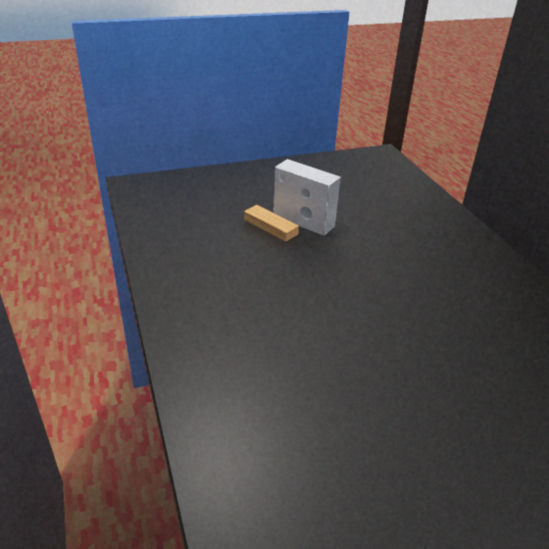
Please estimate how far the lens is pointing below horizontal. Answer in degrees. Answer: 37°
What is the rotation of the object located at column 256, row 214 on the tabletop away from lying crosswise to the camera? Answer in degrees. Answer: 42°
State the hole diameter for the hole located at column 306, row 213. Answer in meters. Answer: 0.022 m
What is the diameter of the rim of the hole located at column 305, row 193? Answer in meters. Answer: 0.016 m
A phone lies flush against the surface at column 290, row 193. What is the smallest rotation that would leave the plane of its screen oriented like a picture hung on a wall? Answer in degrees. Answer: 0°
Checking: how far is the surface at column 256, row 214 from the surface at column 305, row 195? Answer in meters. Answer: 0.083 m
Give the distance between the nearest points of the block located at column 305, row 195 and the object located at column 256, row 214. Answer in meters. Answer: 0.013 m
